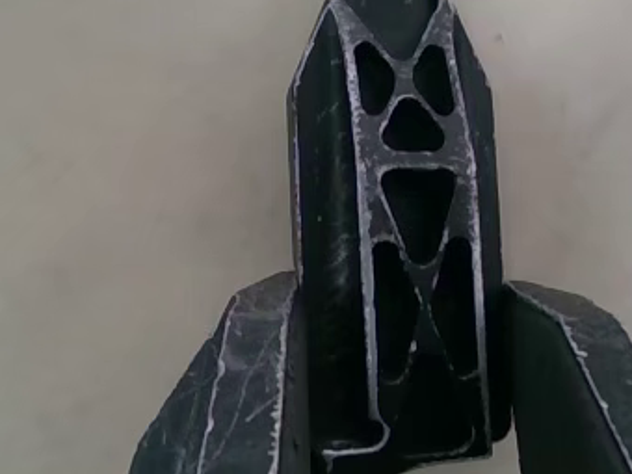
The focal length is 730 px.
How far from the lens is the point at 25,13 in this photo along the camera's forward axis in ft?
0.359

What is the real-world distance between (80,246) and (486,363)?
2.33 inches

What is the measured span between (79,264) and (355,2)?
0.176 ft

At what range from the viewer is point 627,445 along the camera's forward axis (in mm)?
63

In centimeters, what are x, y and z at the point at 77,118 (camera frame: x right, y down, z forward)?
(-3.4, -1.7, 10.8)

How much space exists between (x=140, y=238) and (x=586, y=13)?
72mm

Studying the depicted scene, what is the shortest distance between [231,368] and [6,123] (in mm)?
60

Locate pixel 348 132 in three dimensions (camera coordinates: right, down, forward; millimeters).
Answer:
(4, -12, 87)

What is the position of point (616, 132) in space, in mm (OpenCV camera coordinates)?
(43, -15, 102)

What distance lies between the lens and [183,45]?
0.352ft

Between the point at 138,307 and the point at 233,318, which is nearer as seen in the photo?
the point at 233,318

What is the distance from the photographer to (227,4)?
107mm

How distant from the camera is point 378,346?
0.286ft

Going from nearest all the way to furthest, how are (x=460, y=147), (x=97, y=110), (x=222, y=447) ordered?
(x=222, y=447) → (x=460, y=147) → (x=97, y=110)

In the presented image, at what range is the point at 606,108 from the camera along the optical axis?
10.2 centimetres

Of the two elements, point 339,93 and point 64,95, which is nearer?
point 339,93

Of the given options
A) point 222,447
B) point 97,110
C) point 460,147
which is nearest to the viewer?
point 222,447

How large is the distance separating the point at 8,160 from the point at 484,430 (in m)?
0.076

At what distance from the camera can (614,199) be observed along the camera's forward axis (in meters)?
0.102

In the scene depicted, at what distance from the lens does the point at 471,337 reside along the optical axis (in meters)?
0.088

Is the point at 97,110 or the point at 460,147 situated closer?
the point at 460,147

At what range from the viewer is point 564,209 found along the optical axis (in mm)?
102

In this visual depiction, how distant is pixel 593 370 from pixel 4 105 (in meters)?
0.088
